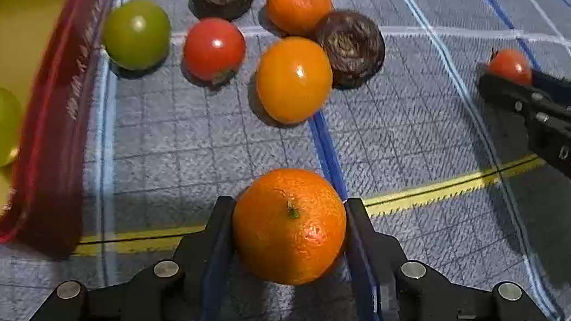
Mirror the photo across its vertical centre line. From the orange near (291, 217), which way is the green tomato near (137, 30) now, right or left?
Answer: right
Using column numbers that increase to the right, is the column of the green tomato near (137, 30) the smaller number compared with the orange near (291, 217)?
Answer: yes
